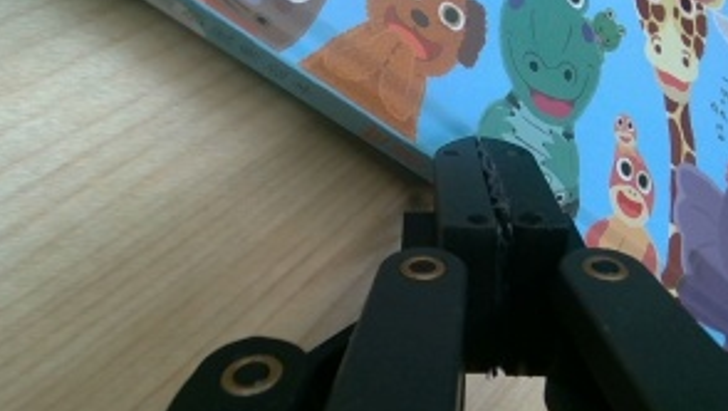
### Which of these is closer to the viewer: the point at column 560, row 169 or the point at column 11, row 191?
the point at column 11, row 191

### How far off is the cover at pixel column 672, row 40 from whoever took this picture? Report lengths in cm.
approximately 14.8 centimeters

### The point at column 508, row 16 and the point at column 3, row 28: which is further from the camera?
the point at column 508, row 16

### Where along the depth axis is the point at column 575, row 191, counting from the camera? Report lengths in cm.
approximately 11.7 centimeters

